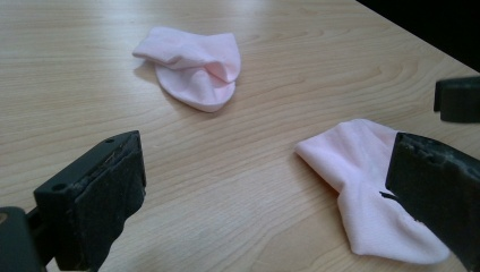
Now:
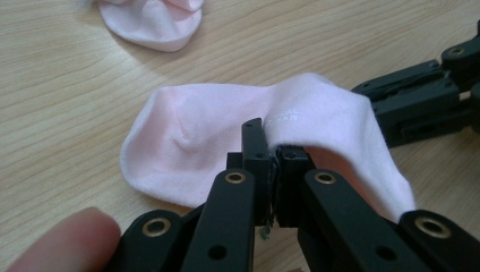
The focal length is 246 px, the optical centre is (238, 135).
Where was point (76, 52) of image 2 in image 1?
[133, 101]
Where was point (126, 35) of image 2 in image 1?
[175, 94]
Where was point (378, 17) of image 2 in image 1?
[374, 107]
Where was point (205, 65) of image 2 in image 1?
[234, 126]
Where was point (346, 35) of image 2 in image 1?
[348, 118]
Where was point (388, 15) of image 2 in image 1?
[382, 106]
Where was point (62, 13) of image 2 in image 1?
[126, 68]
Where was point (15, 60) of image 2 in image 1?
[86, 101]
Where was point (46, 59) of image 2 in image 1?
[110, 103]
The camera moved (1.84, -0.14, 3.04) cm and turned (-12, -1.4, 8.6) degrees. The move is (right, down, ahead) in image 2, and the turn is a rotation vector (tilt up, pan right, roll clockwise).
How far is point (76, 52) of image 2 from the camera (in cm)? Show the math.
Match in image 1: (133, 101)
Lens distortion: small
With the camera's turn undone = (133, 101) rotated by (12, 1.4, -8.6) degrees = (127, 64)
Parallax in x = 127 - 76 = 51 px
Pixels from centre = 127 - 238 = -111 px
Depth = (focal length * move right - pixels from centre * move ahead) / parallax = (246 * 1.84 - (-111) * 3.04) / 51 = (452.64 - (-337.44)) / 51 = 790.08 / 51 = 15.5 cm
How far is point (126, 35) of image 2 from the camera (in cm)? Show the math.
Match in image 1: (175, 94)
Lens distortion: small
With the camera's turn undone = (175, 94) rotated by (12, 1.4, -8.6) degrees = (168, 49)
Parallax in x = 168 - 126 = 42 px
Pixels from centre = 168 - 238 = -70 px
Depth = (focal length * move right - pixels from centre * move ahead) / parallax = (246 * 1.84 - (-70) * 3.04) / 42 = (452.64 - (-212.8)) / 42 = 665.44 / 42 = 15.8 cm
